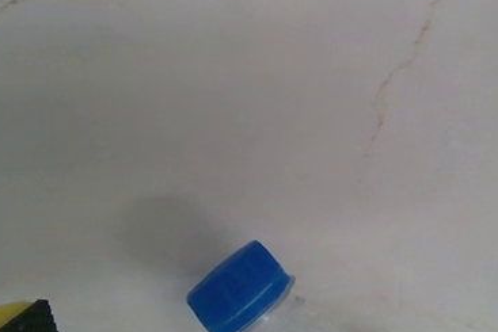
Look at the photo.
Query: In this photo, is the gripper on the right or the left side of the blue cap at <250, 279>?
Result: right
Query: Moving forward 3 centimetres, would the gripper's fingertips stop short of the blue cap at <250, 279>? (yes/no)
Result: yes
